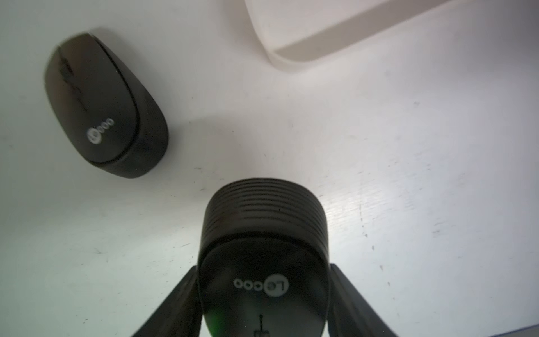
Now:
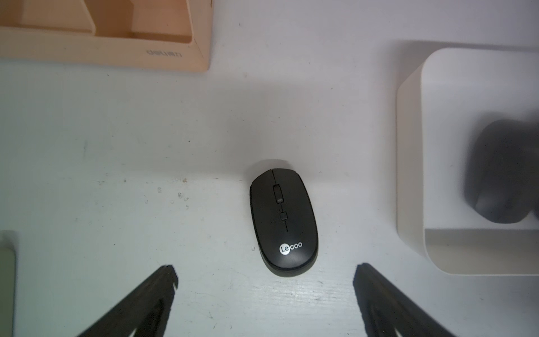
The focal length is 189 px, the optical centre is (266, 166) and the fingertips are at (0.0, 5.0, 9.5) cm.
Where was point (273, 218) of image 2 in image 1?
[70, 103]
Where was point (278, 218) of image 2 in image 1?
[73, 100]
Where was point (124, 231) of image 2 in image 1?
out of view
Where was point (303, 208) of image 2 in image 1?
[99, 71]
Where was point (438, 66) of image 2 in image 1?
out of view
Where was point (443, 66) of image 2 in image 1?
out of view
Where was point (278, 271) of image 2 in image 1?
[114, 168]
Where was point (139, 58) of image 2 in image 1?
out of view
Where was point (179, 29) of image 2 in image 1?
out of view
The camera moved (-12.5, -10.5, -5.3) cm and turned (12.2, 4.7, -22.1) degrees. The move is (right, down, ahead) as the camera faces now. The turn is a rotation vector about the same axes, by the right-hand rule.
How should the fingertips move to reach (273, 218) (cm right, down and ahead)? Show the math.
Same point in image 1: (70, 103)
Lens distortion: small
Without the rotation = (70, 103) rotated by (-12.2, -4.7, 22.1) degrees = (87, 71)
Parallax in x = 87 - 273 = -186 px
Pixels from centre = 87 - 266 = -179 px
Depth = (focal length * move right - pixels from centre * move ahead) / parallax = (189 * (-12.5) - (-179) * (-5.3)) / (-186) = (-2362.5 - 948.7) / (-186) = -3311.2 / (-186) = 17.8 cm
Right of the camera: about 0.7 cm
Down from the camera: about 4.6 cm
From the fingertips = (right, down, depth) - fingertips = (0.7, 4.6, 17.8) - (0.0, 5.0, 9.5) = (0.7, -0.4, 8.3) cm
Between the fingers? no
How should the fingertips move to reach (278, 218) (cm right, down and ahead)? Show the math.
Same point in image 1: (73, 100)
Lens distortion: small
Without the rotation = (73, 100) rotated by (-12.2, -4.7, 22.1) degrees = (91, 70)
Parallax in x = 91 - 278 = -187 px
Pixels from centre = 91 - 266 = -175 px
Depth = (focal length * move right - pixels from centre * move ahead) / parallax = (189 * (-12.5) - (-175) * (-5.3)) / (-187) = (-2362.5 - 927.5) / (-187) = -3290 / (-187) = 17.6 cm
Right of the camera: about 1.1 cm
Down from the camera: about 4.6 cm
From the fingertips = (right, down, depth) - fingertips = (1.1, 4.6, 17.6) - (0.0, 5.0, 9.5) = (1.1, -0.4, 8.1) cm
Between the fingers? no
